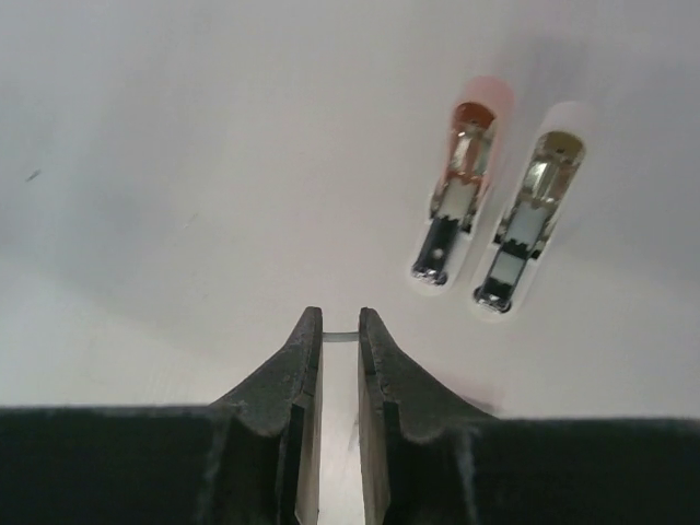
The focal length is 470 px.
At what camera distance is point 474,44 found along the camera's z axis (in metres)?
0.25

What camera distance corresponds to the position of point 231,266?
0.967 ft

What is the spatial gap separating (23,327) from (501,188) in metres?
0.35

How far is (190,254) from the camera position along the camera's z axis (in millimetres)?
304

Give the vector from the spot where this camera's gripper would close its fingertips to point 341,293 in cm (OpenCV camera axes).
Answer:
(-0.2, 0.1, 12.3)

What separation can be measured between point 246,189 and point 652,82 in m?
0.23

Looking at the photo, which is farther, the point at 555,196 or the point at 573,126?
the point at 555,196

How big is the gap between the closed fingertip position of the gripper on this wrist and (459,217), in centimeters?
11.2

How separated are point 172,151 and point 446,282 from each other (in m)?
0.20

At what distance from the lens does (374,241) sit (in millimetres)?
267

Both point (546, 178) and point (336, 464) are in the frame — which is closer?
point (546, 178)

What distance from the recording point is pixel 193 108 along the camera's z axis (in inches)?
12.06

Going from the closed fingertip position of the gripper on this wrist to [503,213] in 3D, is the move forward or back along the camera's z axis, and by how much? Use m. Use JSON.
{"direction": "forward", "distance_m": 0.078}

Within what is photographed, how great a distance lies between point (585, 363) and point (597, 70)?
146 mm

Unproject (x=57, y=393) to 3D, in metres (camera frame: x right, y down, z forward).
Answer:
(-0.212, 0.094, 0.336)

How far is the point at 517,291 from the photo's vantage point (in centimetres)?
23.6

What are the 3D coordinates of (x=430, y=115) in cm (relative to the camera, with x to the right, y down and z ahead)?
(4.4, -8.1, 25.9)

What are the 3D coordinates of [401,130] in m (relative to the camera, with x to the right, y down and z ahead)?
(0.029, -0.074, 0.263)

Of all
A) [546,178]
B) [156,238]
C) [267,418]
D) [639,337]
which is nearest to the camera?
[267,418]

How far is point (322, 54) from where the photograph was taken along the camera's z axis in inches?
11.01

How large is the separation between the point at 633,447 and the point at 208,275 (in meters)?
0.29

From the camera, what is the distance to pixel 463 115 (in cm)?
19.5

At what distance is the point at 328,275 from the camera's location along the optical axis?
0.28m

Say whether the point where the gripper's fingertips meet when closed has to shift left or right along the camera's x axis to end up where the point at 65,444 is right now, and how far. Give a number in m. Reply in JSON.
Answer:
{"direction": "left", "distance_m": 0.017}

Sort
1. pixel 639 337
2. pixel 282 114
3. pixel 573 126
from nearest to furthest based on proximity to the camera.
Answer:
1. pixel 573 126
2. pixel 639 337
3. pixel 282 114

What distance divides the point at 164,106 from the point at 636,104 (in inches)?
10.97
